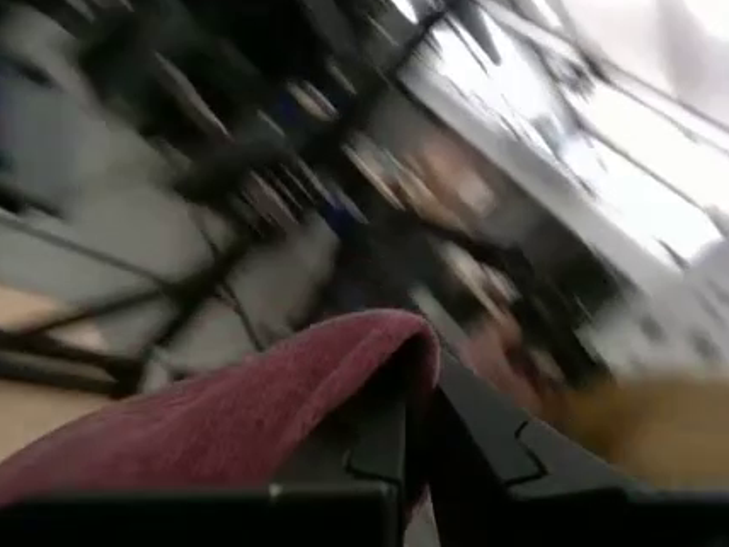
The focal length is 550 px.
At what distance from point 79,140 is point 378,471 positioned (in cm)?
131.1

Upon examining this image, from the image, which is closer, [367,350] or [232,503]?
[232,503]

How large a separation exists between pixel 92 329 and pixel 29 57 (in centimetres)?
84.8

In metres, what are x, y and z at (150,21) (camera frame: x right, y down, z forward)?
(-0.100, -0.118, 0.253)

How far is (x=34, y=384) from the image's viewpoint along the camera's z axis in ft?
2.314

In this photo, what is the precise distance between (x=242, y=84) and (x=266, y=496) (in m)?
0.284

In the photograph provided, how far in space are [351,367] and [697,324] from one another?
300.4cm

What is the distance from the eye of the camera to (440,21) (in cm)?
65.6

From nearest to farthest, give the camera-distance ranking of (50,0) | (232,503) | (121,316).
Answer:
(232,503) < (50,0) < (121,316)

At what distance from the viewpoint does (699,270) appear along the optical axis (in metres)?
2.701

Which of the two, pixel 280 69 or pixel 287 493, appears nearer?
pixel 287 493

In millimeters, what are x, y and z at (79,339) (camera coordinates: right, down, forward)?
(-423, 98, 805)

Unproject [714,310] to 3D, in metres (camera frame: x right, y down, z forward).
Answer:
(1.644, 0.176, 2.602)

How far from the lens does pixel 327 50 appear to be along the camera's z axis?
30.8 cm

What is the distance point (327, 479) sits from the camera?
0.059m

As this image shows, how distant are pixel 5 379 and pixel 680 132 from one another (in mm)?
3275

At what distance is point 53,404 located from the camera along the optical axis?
70.5 centimetres

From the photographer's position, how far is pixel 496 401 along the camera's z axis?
0.263 ft

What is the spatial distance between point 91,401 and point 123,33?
2.092ft

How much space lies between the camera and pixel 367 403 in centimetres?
7.9

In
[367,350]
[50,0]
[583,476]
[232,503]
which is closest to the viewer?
[232,503]

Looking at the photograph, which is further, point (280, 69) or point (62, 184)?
point (62, 184)

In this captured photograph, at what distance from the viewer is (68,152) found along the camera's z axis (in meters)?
1.097
